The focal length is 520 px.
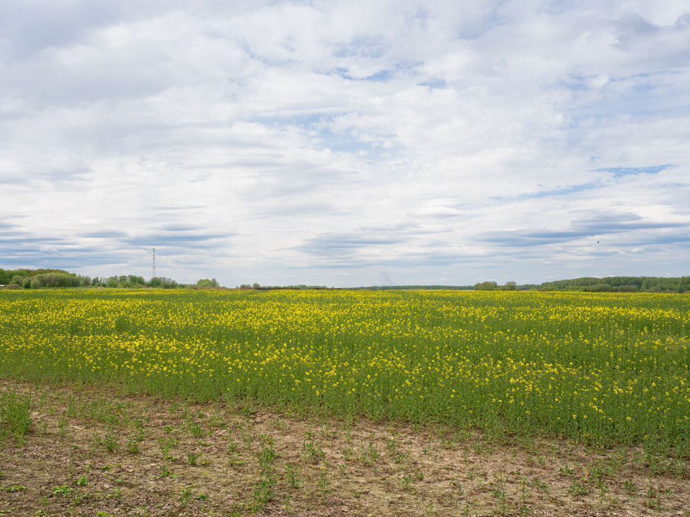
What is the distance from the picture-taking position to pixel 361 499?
23.4ft

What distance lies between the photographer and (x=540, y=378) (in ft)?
42.8

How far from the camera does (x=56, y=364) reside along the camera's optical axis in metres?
15.6

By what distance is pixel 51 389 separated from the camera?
45.6 feet

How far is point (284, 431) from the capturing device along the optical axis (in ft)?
33.6

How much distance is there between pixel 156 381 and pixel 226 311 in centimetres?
1366

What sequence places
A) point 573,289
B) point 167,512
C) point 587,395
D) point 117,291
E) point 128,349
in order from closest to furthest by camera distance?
point 167,512, point 587,395, point 128,349, point 117,291, point 573,289

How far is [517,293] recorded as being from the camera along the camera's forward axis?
147 ft

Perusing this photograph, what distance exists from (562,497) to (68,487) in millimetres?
6994

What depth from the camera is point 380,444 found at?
952 centimetres

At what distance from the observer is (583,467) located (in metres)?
8.74

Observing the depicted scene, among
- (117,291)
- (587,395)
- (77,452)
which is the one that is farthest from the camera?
(117,291)

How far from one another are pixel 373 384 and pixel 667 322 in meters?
16.1

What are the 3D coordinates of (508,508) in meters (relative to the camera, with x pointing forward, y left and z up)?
(6.97, -2.16, -3.32)

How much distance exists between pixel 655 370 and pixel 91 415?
1471 cm

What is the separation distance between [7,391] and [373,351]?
10.1m

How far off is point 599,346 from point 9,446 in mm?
16433

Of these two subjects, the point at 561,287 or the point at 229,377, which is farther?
the point at 561,287

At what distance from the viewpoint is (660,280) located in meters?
73.5

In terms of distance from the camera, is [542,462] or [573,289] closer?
[542,462]

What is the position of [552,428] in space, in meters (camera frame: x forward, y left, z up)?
(10.61, -4.17, -3.43)

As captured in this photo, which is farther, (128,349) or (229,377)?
(128,349)

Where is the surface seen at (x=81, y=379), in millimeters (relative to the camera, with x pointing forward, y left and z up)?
(14664, 7467, -3452)
